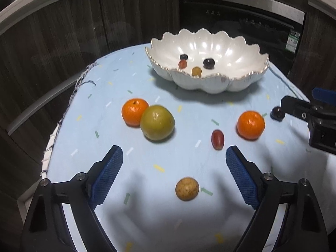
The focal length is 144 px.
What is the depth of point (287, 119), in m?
0.215
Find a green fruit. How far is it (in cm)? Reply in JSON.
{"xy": [158, 123], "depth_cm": 18.2}
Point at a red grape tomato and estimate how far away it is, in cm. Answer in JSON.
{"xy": [217, 140], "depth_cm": 18.7}
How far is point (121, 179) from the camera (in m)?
0.160
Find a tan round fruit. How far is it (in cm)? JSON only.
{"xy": [187, 189], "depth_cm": 13.4}
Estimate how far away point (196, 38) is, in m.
0.398
